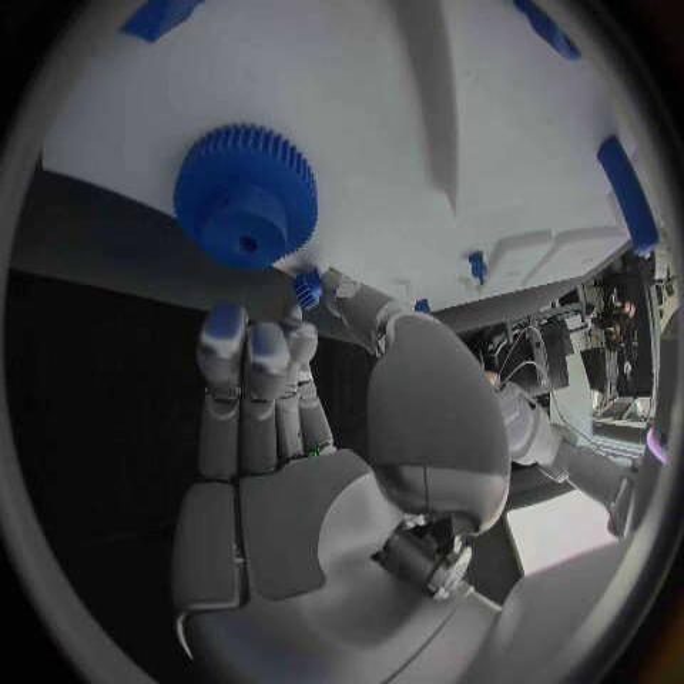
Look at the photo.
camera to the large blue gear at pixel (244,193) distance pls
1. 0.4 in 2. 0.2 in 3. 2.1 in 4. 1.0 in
3
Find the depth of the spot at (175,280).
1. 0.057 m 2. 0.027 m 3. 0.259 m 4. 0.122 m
4
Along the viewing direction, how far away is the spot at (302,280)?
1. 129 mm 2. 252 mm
1
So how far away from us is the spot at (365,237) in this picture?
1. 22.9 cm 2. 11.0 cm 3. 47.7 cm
2
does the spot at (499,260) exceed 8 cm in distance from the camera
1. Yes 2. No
1
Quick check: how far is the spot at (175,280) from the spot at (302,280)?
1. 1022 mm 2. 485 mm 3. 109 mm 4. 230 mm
3
